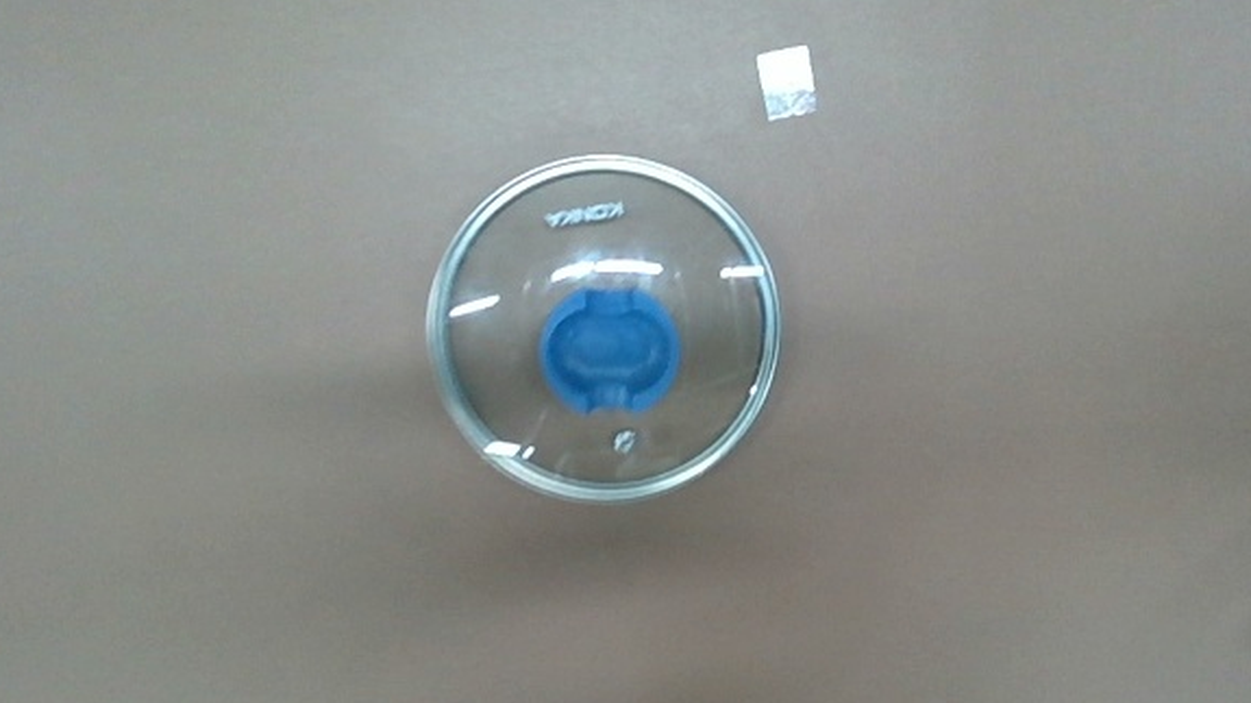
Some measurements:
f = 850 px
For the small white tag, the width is 25 millimeters.
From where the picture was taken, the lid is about 400 millimeters away.
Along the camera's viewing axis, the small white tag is 398 millimeters out.
